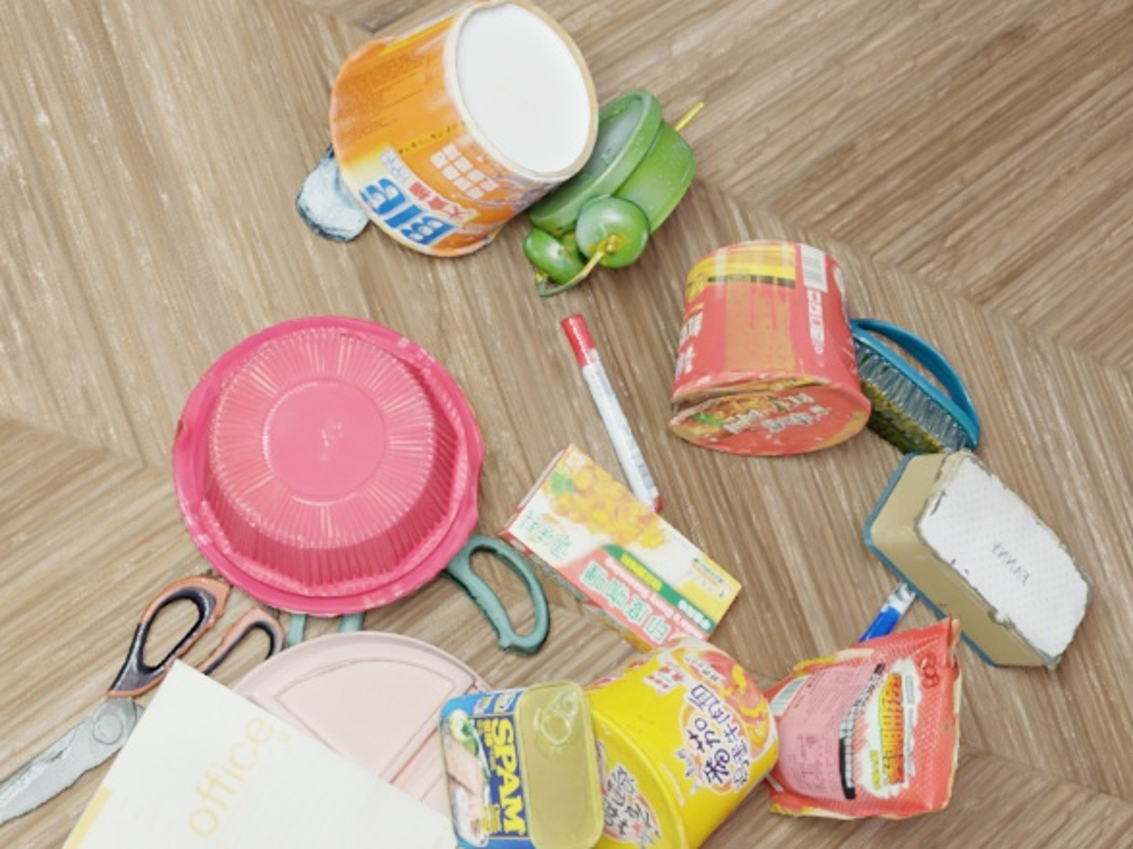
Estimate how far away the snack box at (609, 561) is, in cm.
119.2
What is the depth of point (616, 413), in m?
1.203
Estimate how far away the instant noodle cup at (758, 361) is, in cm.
120.7
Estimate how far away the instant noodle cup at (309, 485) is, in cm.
107.6
